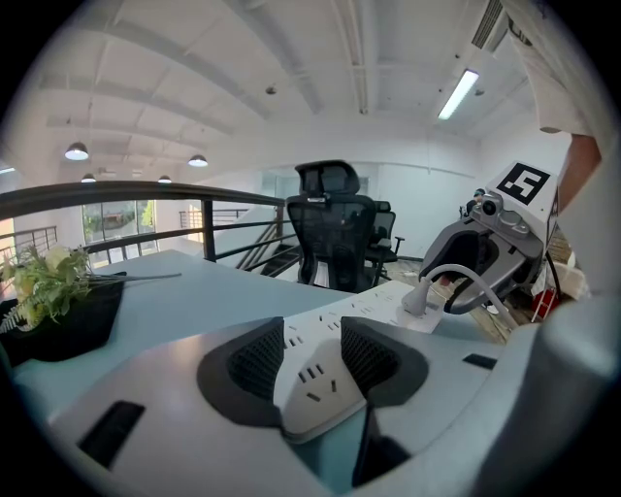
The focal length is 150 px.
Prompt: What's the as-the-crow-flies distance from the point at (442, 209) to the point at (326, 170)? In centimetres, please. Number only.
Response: 365.5

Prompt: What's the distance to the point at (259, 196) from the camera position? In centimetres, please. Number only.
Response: 112.8

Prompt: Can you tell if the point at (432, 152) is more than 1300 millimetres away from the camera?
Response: yes

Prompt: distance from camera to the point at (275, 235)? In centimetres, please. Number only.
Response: 382.2

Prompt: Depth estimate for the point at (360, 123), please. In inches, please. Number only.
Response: 110.8

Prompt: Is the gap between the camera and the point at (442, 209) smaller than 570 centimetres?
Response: yes

